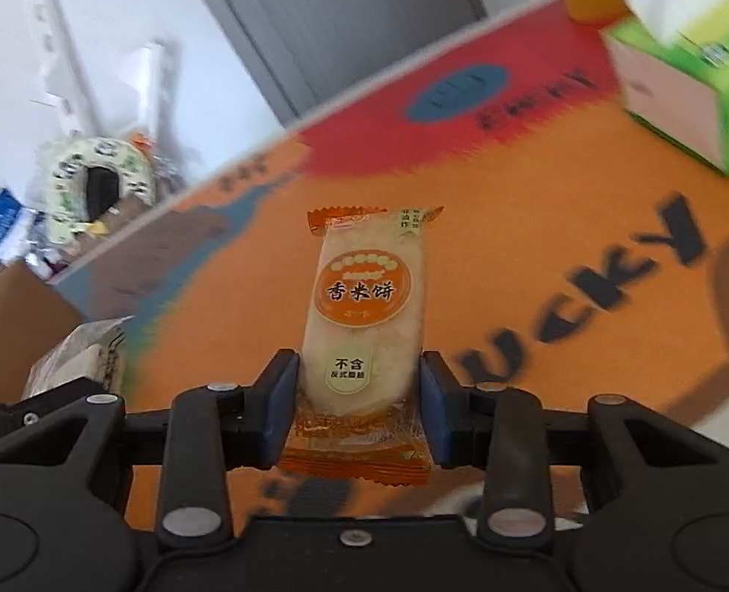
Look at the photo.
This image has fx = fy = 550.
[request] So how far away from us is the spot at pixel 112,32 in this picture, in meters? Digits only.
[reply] 1.593
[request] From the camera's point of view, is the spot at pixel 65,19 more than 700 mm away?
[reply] Yes.
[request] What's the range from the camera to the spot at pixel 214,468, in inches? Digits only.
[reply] 2.8
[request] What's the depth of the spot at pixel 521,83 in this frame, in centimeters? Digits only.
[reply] 39.8
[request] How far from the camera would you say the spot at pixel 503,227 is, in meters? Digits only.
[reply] 0.296
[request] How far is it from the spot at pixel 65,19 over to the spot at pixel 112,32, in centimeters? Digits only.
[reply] 18.7
